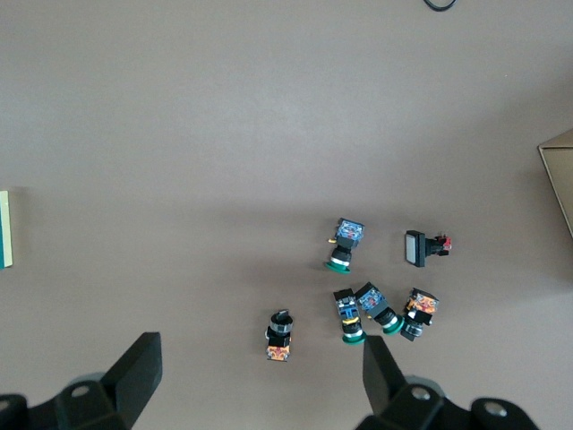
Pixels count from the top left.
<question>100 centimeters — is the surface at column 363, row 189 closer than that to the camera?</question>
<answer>yes</answer>
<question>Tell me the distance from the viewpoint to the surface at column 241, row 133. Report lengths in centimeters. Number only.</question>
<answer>51.5</answer>
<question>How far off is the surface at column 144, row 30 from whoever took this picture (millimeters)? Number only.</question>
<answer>494</answer>
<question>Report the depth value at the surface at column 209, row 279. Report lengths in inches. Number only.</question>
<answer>21.7</answer>
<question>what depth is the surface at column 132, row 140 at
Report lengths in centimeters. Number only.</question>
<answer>51.9</answer>
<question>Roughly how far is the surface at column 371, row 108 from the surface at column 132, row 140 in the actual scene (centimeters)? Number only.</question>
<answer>35.8</answer>
